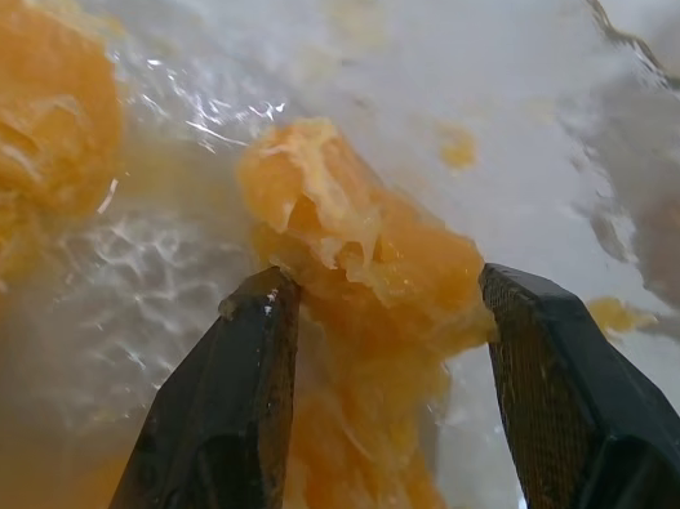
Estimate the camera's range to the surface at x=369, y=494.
9.2 centimetres
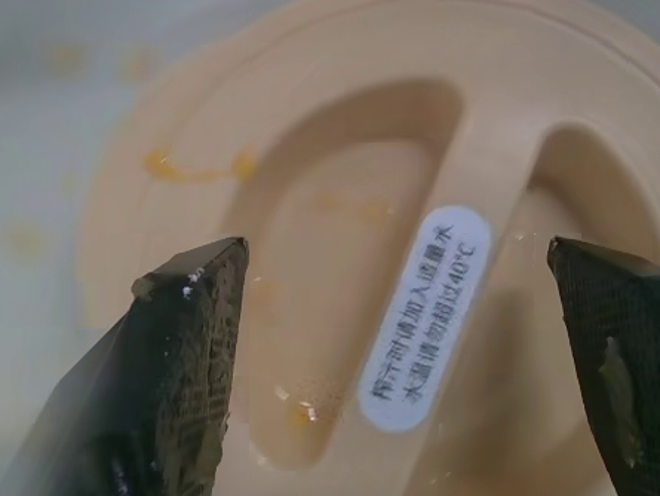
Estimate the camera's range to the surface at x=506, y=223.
10.6 centimetres
